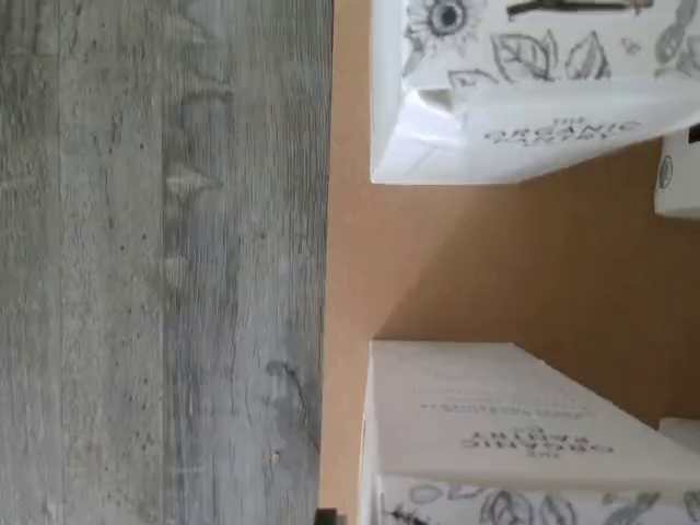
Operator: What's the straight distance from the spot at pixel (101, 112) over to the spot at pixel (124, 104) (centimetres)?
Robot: 1.3 centimetres
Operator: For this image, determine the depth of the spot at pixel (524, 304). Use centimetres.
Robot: 29.9 centimetres
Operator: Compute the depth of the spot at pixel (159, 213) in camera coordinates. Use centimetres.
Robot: 36.7 centimetres
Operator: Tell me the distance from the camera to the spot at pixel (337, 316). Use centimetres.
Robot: 30.3 centimetres
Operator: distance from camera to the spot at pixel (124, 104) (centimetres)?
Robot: 36.3 centimetres
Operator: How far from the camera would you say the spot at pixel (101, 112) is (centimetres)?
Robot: 36.3 centimetres
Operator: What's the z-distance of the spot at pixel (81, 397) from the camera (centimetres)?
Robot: 37.1 centimetres
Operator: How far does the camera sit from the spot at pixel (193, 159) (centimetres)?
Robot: 36.6 centimetres
